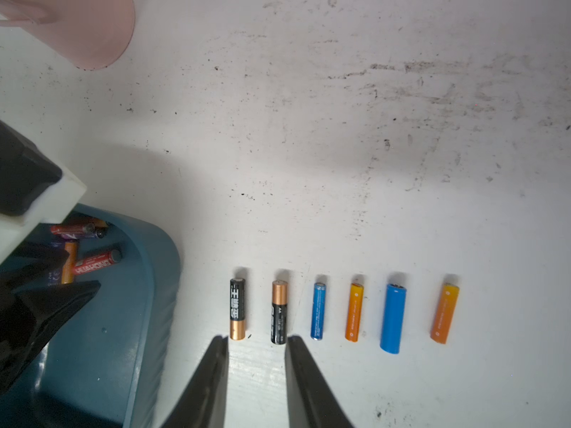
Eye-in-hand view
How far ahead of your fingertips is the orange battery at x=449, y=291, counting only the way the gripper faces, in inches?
3.2in.
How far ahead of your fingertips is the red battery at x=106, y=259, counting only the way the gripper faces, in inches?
4.9in.
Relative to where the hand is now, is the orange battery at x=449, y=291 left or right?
Right.
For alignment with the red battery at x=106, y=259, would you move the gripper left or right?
Left.
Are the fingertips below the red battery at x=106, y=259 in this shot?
Yes.
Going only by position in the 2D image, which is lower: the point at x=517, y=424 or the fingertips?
The point at x=517, y=424.
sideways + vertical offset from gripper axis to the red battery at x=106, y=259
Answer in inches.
Left: 5.5in, down: 2.0in.
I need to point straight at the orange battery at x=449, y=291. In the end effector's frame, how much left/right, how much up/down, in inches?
Right: 6.1in, down: 1.9in.
